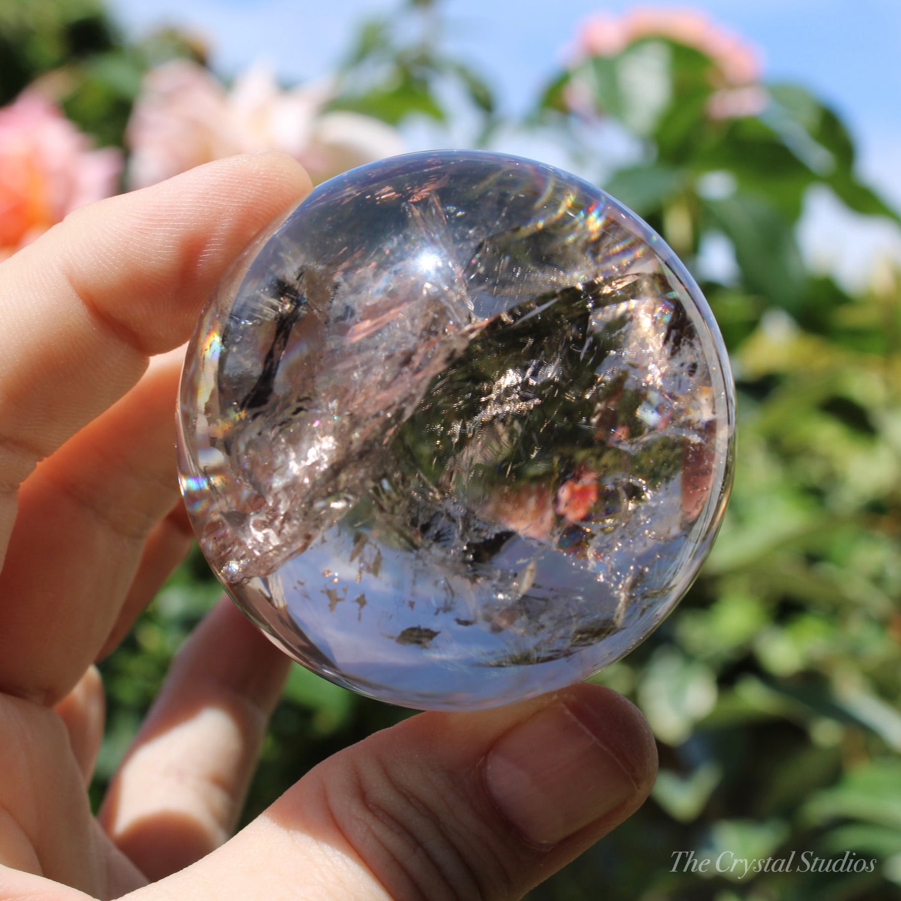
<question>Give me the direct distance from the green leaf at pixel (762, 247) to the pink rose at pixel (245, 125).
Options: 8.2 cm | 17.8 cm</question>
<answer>17.8 cm</answer>
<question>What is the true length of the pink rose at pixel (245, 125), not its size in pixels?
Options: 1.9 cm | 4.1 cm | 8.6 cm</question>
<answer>8.6 cm</answer>
